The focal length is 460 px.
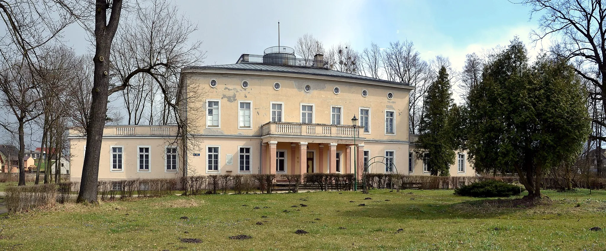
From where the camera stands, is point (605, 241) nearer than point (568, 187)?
Yes

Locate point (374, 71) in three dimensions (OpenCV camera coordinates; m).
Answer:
(7.62, -5.70, 48.47)

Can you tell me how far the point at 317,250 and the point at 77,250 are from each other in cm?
421

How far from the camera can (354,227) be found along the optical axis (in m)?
11.0

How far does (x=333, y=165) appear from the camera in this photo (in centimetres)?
2977

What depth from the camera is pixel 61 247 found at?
8195 mm

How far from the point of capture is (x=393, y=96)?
34375 mm

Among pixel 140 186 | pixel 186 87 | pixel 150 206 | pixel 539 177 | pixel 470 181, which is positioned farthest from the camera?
pixel 470 181

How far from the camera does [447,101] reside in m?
35.9

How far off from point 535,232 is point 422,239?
8.13 feet

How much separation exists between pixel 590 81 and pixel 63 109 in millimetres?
27265

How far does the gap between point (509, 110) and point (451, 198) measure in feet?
23.2

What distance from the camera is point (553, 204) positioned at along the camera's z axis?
540 inches

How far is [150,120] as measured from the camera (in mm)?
40156

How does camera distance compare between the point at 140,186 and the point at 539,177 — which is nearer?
the point at 539,177

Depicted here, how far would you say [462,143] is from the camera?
15.5m

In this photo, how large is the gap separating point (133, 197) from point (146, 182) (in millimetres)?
908

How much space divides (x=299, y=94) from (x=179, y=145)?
866 cm

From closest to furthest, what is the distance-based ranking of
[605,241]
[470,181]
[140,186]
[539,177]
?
[605,241] → [539,177] → [140,186] → [470,181]

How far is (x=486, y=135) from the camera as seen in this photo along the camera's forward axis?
45.8 ft

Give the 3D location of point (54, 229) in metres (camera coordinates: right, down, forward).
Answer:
(-5.63, 2.35, 10.35)

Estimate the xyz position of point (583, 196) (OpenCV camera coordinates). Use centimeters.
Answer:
(1252, 319, 2038)
